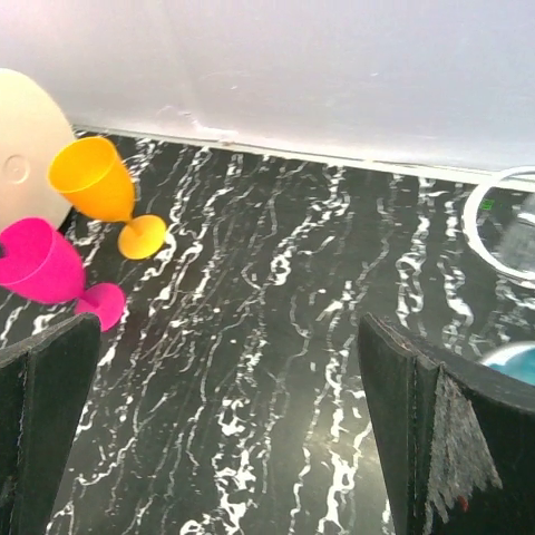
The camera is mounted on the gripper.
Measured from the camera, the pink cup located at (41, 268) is 447 mm away.
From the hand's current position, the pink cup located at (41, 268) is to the left.
